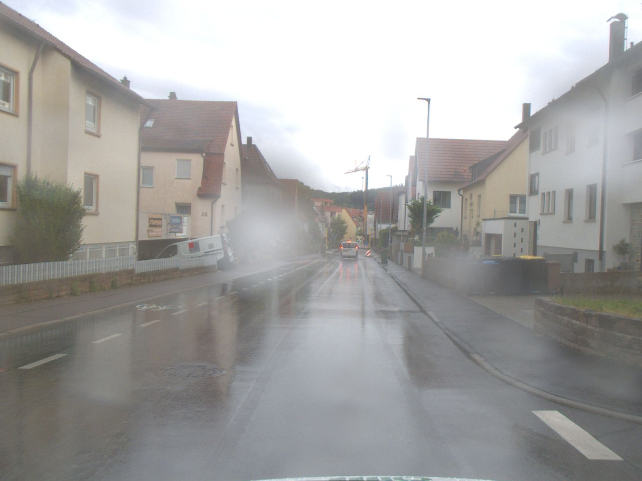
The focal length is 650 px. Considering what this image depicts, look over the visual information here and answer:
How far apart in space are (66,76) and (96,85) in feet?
6.59

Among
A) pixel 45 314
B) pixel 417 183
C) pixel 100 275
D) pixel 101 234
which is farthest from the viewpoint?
pixel 417 183

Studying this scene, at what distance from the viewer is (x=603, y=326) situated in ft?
27.1

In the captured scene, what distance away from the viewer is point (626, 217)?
852 inches

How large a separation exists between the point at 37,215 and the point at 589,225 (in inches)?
752

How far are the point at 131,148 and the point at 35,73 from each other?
6636mm

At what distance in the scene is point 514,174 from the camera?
40.3 m

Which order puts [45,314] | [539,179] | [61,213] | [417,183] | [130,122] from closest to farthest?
[45,314] → [61,213] → [130,122] → [539,179] → [417,183]

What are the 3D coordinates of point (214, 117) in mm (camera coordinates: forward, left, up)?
(45755, 7499, 8264)

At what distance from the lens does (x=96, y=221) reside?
970 inches

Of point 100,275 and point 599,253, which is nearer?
point 100,275

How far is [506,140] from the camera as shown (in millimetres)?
49591

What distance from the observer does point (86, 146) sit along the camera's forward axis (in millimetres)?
23570

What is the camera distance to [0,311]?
1159 cm

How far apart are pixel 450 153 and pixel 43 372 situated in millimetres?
42719

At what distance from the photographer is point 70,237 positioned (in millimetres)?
21064

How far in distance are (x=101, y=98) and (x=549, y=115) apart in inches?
758

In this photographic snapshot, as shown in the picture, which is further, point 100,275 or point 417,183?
point 417,183

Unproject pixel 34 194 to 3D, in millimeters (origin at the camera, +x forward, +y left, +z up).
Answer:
(20338, 8819, 1347)

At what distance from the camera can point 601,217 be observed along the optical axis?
22470mm

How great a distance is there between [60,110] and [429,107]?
16255 millimetres

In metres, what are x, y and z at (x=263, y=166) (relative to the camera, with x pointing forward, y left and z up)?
(67.60, 5.94, 7.39)

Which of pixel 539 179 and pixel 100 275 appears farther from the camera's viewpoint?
pixel 539 179
